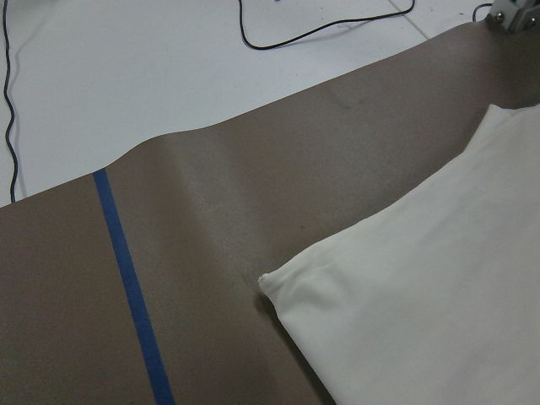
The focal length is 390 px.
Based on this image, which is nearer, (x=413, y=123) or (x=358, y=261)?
(x=358, y=261)

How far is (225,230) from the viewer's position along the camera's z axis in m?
0.28

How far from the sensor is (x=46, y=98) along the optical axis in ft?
1.64

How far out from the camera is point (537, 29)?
0.35m

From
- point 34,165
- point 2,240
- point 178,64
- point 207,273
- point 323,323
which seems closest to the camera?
point 323,323

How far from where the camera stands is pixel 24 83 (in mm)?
515

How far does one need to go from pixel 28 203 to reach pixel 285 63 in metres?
0.34

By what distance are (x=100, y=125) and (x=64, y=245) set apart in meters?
0.23

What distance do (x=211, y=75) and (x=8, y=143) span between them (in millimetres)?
255

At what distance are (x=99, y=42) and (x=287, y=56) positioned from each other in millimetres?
264

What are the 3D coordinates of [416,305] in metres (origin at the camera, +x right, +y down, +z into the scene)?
(0.090, 0.062, 0.243)

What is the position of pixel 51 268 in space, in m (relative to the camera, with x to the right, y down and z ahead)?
(-0.151, 0.044, 0.271)

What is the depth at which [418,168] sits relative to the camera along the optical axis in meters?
0.29

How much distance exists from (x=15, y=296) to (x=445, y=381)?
276 millimetres

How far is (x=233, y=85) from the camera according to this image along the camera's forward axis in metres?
0.49

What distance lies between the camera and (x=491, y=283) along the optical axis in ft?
0.81

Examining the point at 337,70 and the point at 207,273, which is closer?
the point at 207,273

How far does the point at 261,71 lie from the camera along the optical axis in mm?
497

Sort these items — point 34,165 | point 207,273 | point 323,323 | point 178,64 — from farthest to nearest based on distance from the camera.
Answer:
point 178,64 > point 34,165 > point 207,273 > point 323,323

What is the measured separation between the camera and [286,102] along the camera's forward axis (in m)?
0.33

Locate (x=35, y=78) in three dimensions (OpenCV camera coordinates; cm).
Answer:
(-31.1, -16.8, 51.9)

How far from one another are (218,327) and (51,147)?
34.2cm

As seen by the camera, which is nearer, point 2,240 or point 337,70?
point 2,240
